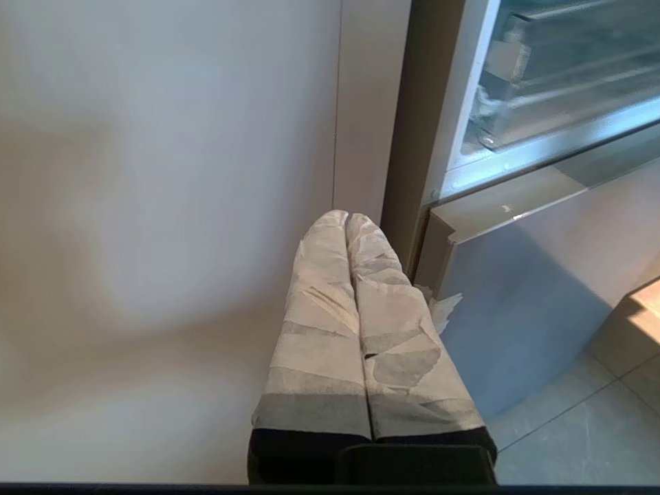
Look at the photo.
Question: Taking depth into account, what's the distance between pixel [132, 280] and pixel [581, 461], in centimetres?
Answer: 118.2

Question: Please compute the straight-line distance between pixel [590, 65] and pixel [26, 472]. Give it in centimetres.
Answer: 85.0

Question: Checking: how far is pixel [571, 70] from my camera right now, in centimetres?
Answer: 56.1

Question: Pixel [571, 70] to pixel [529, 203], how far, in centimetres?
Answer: 17.2

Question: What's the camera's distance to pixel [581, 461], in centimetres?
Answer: 113.2

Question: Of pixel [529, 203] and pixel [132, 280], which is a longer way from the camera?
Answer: pixel [529, 203]

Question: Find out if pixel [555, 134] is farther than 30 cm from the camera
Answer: yep

